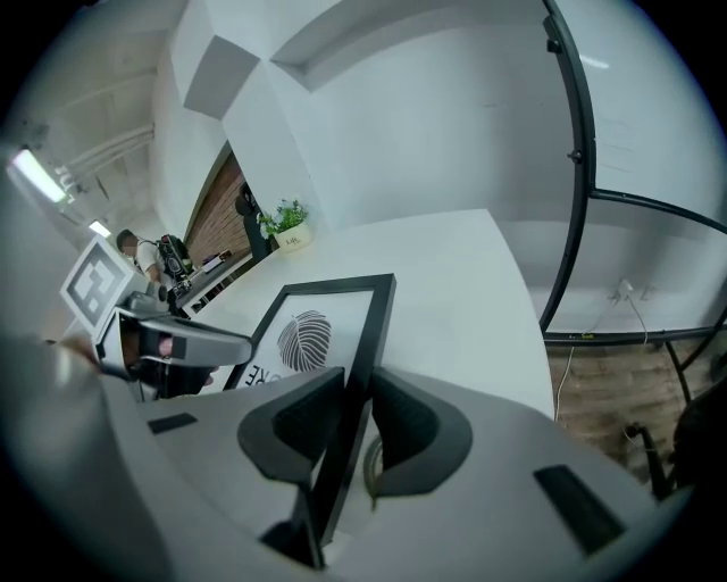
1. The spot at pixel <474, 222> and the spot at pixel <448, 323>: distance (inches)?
11.5 inches
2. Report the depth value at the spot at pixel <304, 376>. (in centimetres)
8.9 centimetres
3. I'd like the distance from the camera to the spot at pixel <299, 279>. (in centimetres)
37.6 centimetres
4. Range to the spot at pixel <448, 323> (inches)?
6.5 inches
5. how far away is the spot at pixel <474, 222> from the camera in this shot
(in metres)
0.331 metres
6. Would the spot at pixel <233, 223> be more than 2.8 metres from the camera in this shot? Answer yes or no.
No
